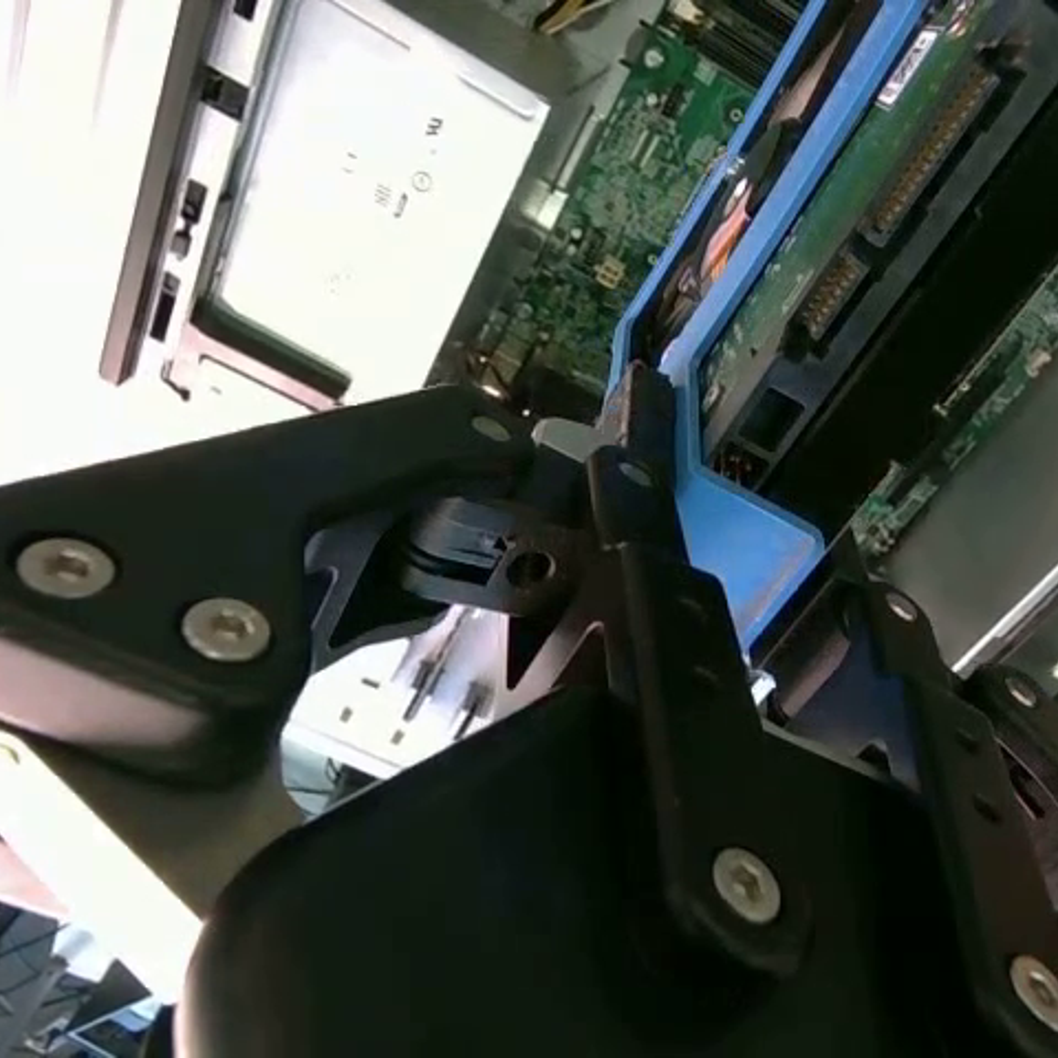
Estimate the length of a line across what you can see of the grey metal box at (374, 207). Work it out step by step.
True span ≈ 7.6 cm
Edges: (255, 153), (482, 256)
Apparent span = √((482 - 255)² + (256 - 153)²) = 249 px
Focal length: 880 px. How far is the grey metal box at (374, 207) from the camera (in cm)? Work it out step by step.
Depth = focal length × true span / apparent span = 880 × 7.6 / 249 = 26.9 cm
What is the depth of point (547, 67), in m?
0.31
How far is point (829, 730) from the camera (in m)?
0.12
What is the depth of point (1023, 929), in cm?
7.4
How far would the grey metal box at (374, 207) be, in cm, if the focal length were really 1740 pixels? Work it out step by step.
Depth = focal length × true span / apparent span = 1740 × 7.6 / 249 = 53.1 cm
